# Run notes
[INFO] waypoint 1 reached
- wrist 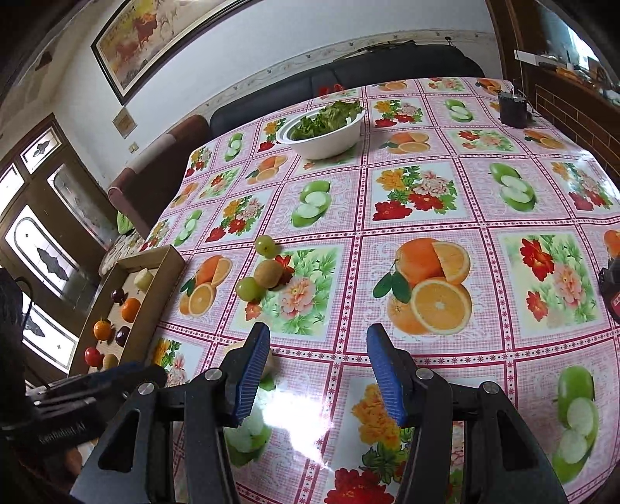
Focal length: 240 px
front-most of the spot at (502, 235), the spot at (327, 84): spot at (502, 235)
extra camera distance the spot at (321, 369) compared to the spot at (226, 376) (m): 0.084
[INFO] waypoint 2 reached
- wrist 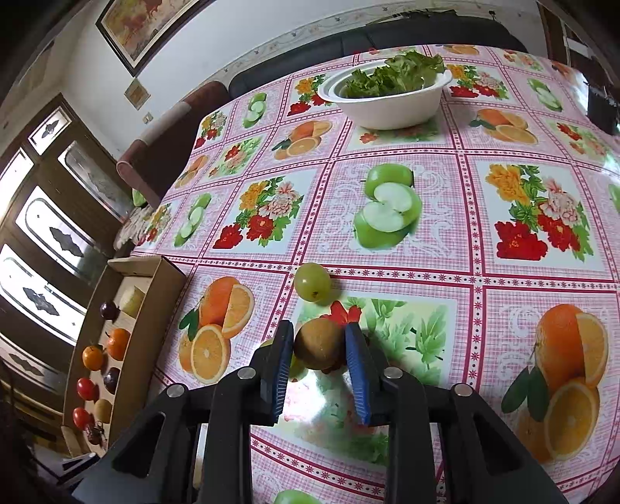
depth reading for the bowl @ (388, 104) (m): 0.167
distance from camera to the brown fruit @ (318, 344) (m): 0.113
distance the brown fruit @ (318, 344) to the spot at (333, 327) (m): 0.012
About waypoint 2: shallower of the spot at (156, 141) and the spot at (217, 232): spot at (217, 232)
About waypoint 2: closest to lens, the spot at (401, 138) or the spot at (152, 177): spot at (401, 138)
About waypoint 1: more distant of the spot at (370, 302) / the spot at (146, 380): spot at (370, 302)
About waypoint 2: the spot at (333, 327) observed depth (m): 0.119
